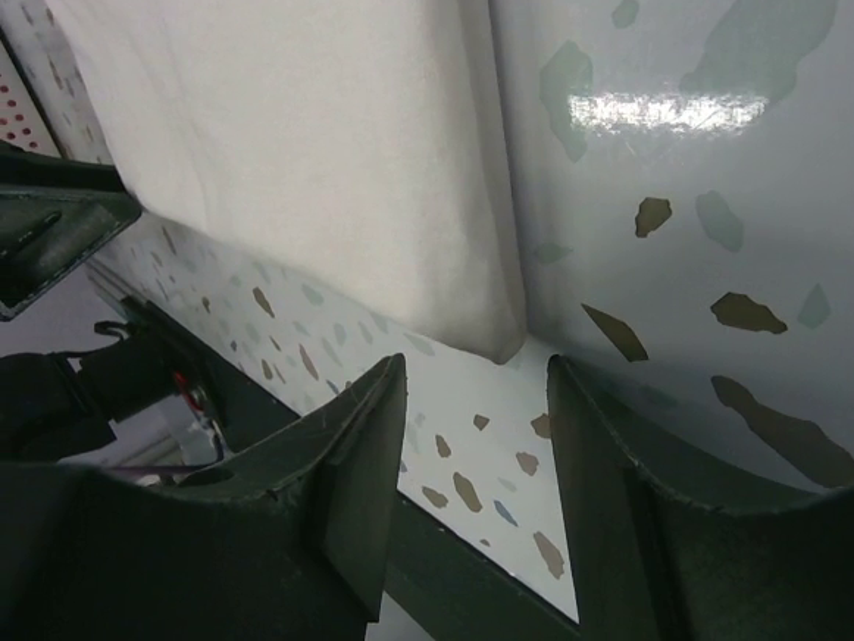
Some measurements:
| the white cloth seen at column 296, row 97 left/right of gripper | left |
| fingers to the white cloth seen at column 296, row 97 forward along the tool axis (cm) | 4.7 |
